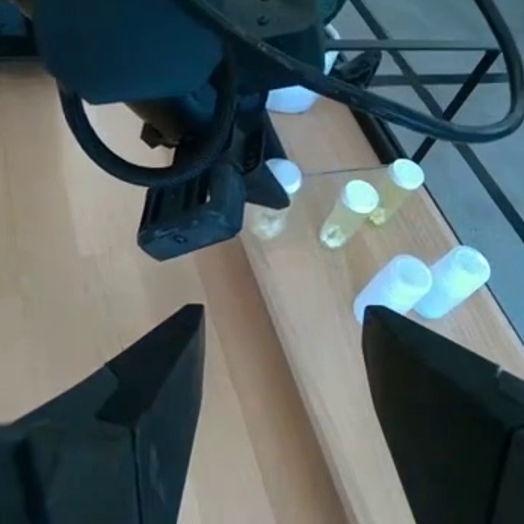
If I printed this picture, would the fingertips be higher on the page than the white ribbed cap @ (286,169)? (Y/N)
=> N
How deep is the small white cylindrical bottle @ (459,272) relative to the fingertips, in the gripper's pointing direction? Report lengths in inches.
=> around 8.9 inches
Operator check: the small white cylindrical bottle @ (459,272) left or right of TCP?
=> right
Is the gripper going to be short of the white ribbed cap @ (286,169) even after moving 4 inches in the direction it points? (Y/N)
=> Y
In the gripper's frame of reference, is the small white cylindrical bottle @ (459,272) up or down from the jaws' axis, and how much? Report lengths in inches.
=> down: 3.3 inches
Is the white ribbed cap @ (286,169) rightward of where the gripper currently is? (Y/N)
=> Y
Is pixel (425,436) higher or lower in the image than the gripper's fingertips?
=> lower
